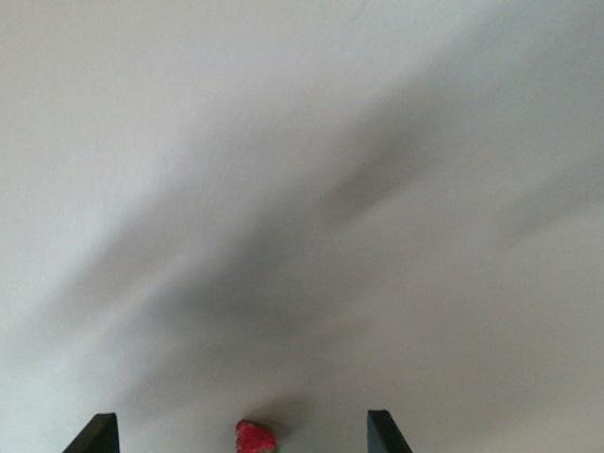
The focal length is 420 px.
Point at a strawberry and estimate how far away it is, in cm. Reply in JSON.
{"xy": [258, 446], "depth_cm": 29.4}
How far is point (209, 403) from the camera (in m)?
0.320
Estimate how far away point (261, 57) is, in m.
0.205
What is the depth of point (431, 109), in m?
0.199
